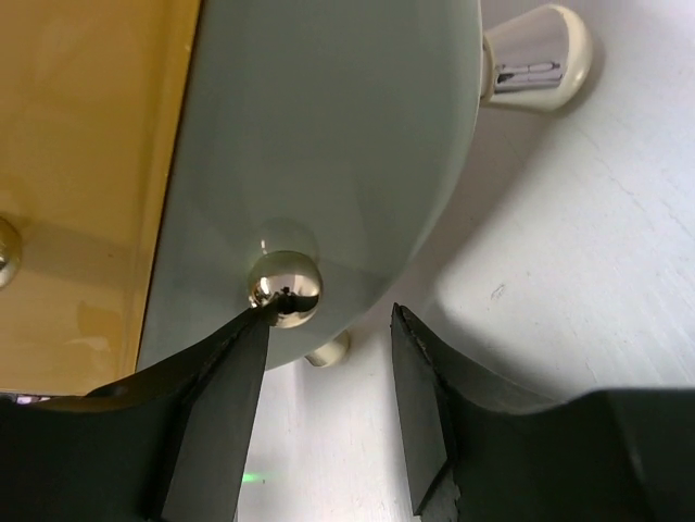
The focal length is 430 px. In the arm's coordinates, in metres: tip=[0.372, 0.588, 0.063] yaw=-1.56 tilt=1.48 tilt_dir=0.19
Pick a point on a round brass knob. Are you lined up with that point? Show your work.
Round brass knob: pixel (286, 282)
Spot straight below the gripper: (329, 314)
Offset right in the picture ≈ 0.023 m, ignoring height (the point only appears left of the landing spot because of the viewpoint)
Offset up in the picture ≈ -0.002 m
Picture right, in the arm's axes = (cos(yaw), sin(yaw)) = (cos(-1.56), sin(-1.56)) = (0.011, -1.000)
Picture up, in the arm's axes = (-sin(yaw), cos(yaw)) = (1.000, 0.011)
Move = offset right · picture right + offset up · picture up = 0.023 · (0.011, -1.000) + (-0.002) · (1.000, 0.011) = (-0.002, -0.023) m
New position = tip + move = (0.372, 0.588) + (-0.002, -0.023) = (0.370, 0.565) m
Length of the move = √((-0.002)² + (-0.023)²) = 0.023 m
Lined up (within 0.02 m)? 0.023 ≥ 0.02, so no
